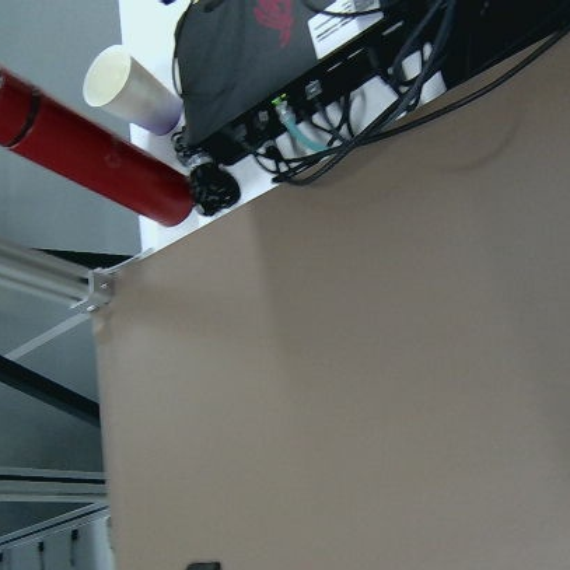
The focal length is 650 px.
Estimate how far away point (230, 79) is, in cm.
66.4
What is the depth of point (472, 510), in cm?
42.8
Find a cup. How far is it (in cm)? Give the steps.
Location: (119, 87)
Endpoints: (114, 114), (151, 74)
Apparent size = √((151 − 114)² + (114 − 74)²) = 54 px
Physical size ≈ 6.2 cm
Depth = focal length × physical size / apparent size = 650 × 6.2 / 54 = 74.6 cm
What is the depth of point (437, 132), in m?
0.508
